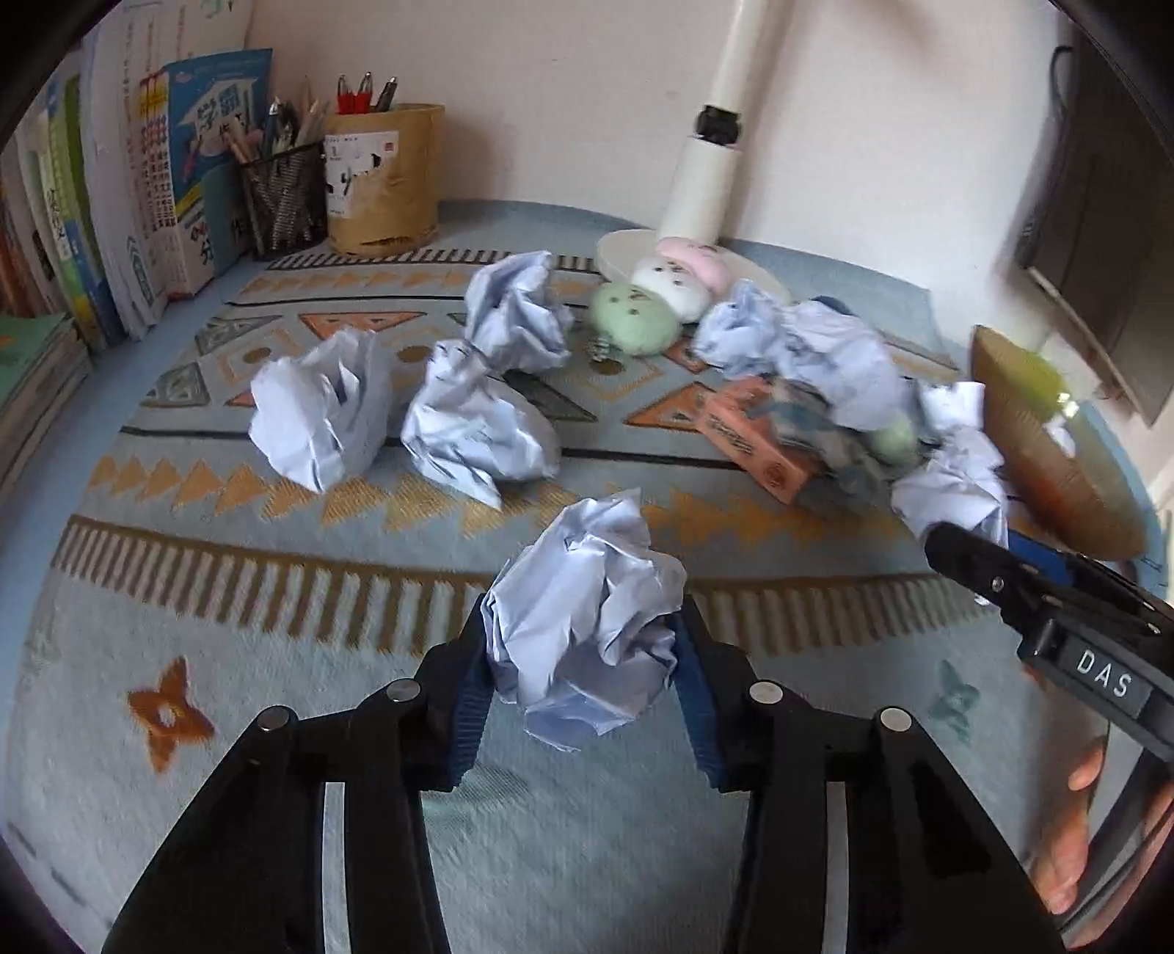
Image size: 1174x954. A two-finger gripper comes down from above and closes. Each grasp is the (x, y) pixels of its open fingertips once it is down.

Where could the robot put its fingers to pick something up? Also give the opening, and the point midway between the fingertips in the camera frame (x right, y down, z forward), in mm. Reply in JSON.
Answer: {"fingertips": [[437, 528], [515, 378]], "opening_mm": 80, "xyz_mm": [-36, -18, 159]}

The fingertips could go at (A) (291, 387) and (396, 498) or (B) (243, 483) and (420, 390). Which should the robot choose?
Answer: A

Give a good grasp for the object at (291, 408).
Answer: [[251, 499], [404, 365]]

